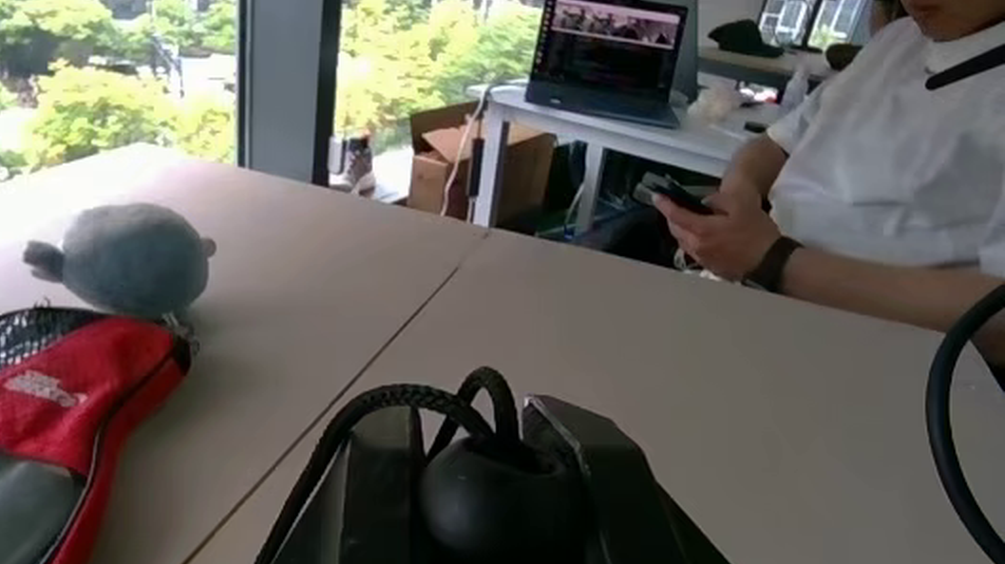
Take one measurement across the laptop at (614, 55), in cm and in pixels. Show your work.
Real span ≈ 23.9 cm
Edges: (538, 42), (675, 66)
Span in the image = √((675 − 538)² + (66 − 42)²) = 139 px
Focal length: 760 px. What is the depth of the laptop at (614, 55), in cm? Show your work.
Depth = focal length × real span / span in the image = 760 × 23.9 / 139 = 130.7 cm
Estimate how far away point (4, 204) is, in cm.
57.5
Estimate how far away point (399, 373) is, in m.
0.421
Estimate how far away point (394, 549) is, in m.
0.068
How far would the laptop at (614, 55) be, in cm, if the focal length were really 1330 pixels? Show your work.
Depth = focal length × real span / span in the image = 1330 × 23.9 / 139 = 228.7 cm
